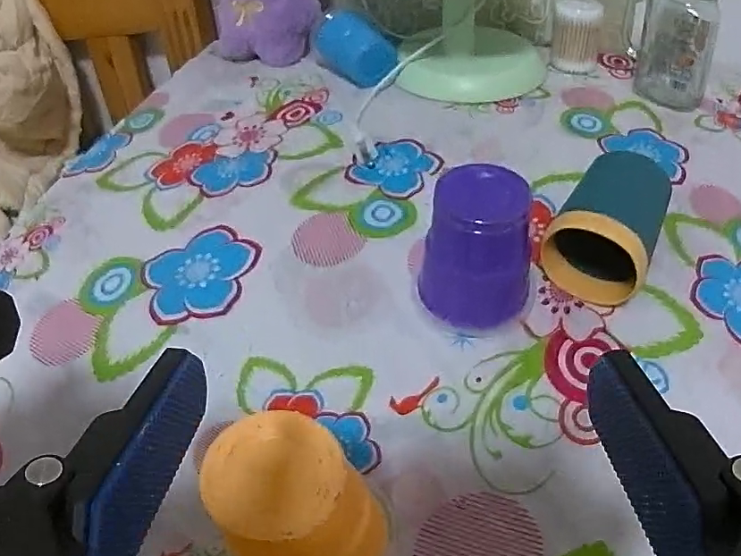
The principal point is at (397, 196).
Q1. Camera-frame coordinates of the purple plush (x right, y down, z forward), in m?
A1. (-0.147, -0.228, 0.593)

